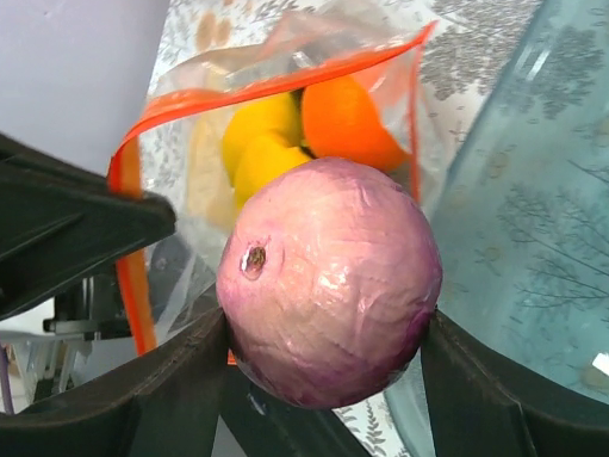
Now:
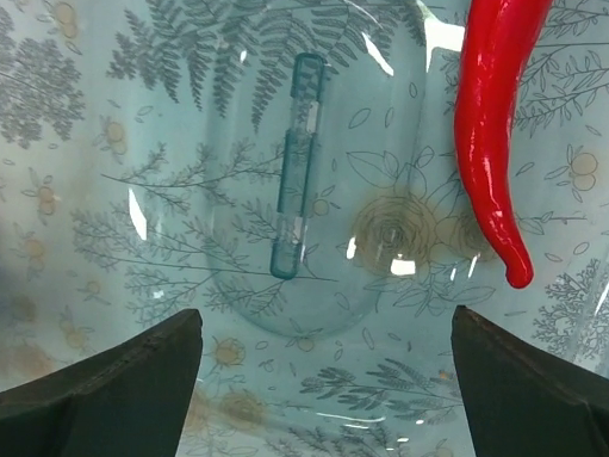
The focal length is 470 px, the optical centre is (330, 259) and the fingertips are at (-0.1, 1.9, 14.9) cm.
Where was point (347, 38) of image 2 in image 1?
out of view
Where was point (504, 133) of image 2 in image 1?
out of view
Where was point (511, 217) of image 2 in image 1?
out of view
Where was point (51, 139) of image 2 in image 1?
[535, 114]
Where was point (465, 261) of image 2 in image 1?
out of view
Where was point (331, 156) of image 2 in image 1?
out of view
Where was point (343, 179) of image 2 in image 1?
out of view
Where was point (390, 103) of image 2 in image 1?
out of view
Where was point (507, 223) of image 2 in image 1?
out of view
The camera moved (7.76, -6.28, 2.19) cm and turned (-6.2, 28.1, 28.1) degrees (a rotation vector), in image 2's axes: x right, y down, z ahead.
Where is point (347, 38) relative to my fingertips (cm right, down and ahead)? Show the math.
Same point in image 1: out of view, so can't triangulate
Depth ≈ 20.4 cm
Right of the camera = (x - centre x) * depth / focal length = (347 - 330) * 20.4 / 470 = 0.7 cm
Down from the camera = (y - centre y) * depth / focal length = (38 - 259) * 20.4 / 470 = -9.6 cm
Offset = (right, down, depth) - fingertips = (0.7, -9.6, 20.4) - (-0.1, 1.9, 14.9) = (0.8, -11.5, 5.5) cm
Between the fingers? no
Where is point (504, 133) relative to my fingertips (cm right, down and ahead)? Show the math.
Same point in image 1: out of view, so can't triangulate
Depth ≈ 18.2 cm
Right of the camera = (x - centre x) * depth / focal length = (504 - 330) * 18.2 / 470 = 6.7 cm
Down from the camera = (y - centre y) * depth / focal length = (133 - 259) * 18.2 / 470 = -4.9 cm
Offset = (right, down, depth) - fingertips = (6.7, -4.9, 18.2) - (-0.1, 1.9, 14.9) = (6.8, -6.8, 3.3) cm
Between the fingers? no
